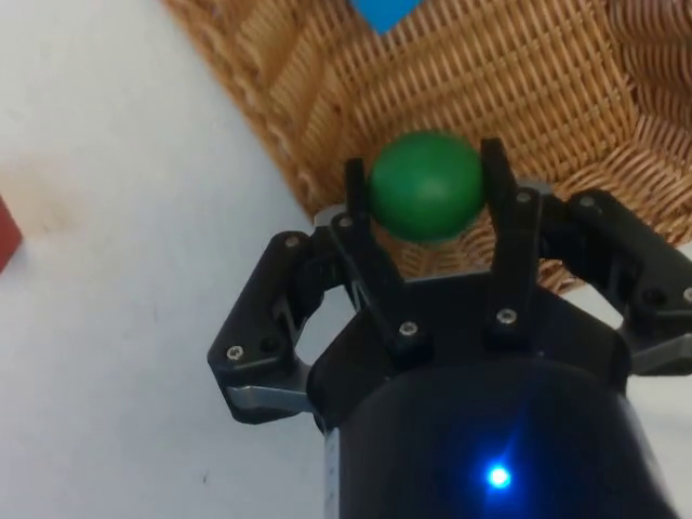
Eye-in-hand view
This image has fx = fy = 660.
Q: what is distance of the spot at x=444, y=37 to the camera
(Unit: cm)
A: 30.5
Q: Is the spot at x=56, y=298 out past 61 centimetres from the camera? Return a boolean.
A: false
Q: Where in the image can you see the green ball? Don't guess: give NOT_FOUND if it isn't shown.
A: x=426, y=185
